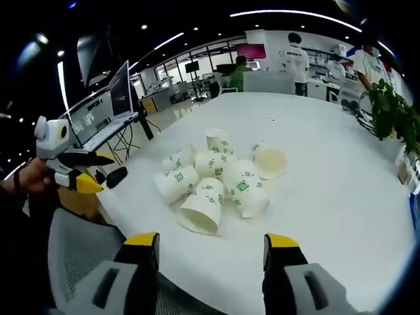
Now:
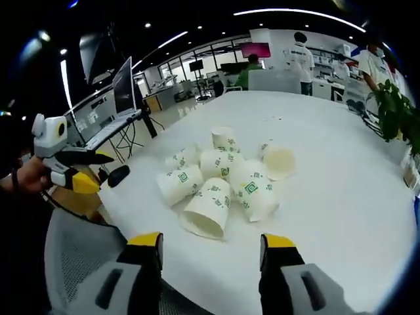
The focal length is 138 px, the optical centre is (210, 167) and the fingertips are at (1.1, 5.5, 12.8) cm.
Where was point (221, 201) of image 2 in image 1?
[215, 198]
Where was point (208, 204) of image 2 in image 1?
[203, 202]
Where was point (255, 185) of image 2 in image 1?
[246, 183]
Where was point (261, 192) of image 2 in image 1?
[252, 190]
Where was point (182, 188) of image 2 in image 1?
[179, 187]
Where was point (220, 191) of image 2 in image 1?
[214, 190]
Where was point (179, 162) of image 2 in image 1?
[175, 163]
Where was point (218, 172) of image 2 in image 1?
[212, 172]
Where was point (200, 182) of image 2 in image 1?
[195, 182]
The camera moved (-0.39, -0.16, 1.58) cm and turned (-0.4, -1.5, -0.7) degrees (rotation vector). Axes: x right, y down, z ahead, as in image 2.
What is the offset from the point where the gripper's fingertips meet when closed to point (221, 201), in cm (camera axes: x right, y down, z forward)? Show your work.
Same point in image 1: (215, 198)
Lens distortion: small
Without the rotation = (215, 198) rotated by (0.4, 1.5, 0.7) degrees = (218, 197)
Shift in y = 197 − 201 = -4 px, too small to triangulate
Depth ≈ 19.8 cm
Right of the camera = (x − centre x) × depth / focal length = (221 − 210) × 19.8 / 138 = 1.6 cm
Down from the camera = (y − centre y) × depth / focal length = (201 − 167) × 19.8 / 138 = 4.9 cm
Offset = (right, down, depth) − fingertips = (1.6, 4.9, 19.8) − (1.1, 5.5, 12.8) = (0.5, -0.6, 7.0) cm
Is that point where the fingertips would close? no
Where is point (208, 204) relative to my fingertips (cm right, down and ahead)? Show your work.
Same point in image 1: (203, 202)
Lens distortion: small
Without the rotation = (203, 202) rotated by (0.4, 1.5, 0.7) degrees = (206, 201)
Shift in y = 201 − 204 = -3 px, too small to triangulate
Depth ≈ 18.5 cm
Right of the camera = (x − centre x) × depth / focal length = (208 − 210) × 18.5 / 138 = -0.3 cm
Down from the camera = (y − centre y) × depth / focal length = (204 − 167) × 18.5 / 138 = 5.0 cm
Offset = (right, down, depth) − fingertips = (-0.3, 5.0, 18.5) − (1.1, 5.5, 12.8) = (-1.4, -0.5, 5.7) cm
Is that point where the fingertips would close? no
